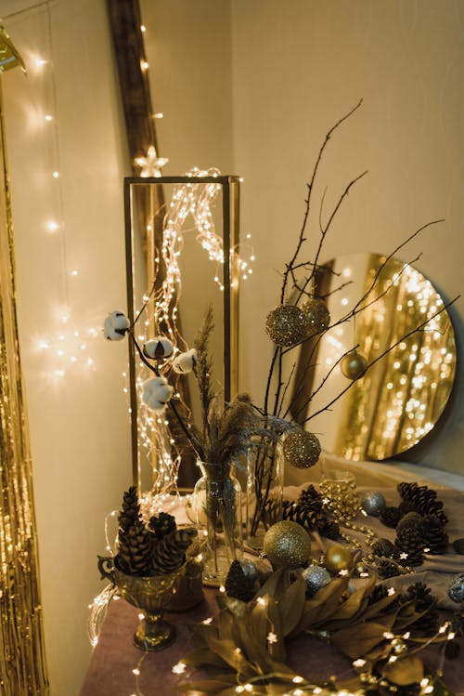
Tell me if the pine cone at 135,549 would slide into a 0.2 feet opening without touching the sides. Return a boolean.
=> true
What would a ruler say the clear glass vase at 218,519 is, lengthwise? Tell me briefly.
=> 0.6 feet end to end.
What's the real length of the gold footed bowl at 145,601, longest dimension? Tell me briefly.
=> Around 0.5 feet long.
the depth at the gold footed bowl at 145,601? Tell me briefly.
=> 5.0 feet.
Compared to 0.57 feet, is the glitter ball ornament at 287,544 wider? Return a boolean.
=> false
With the gripper opened to 0.5 feet, will the clear glass vase at 218,519 fit between the fingers? Return a boolean.
=> true
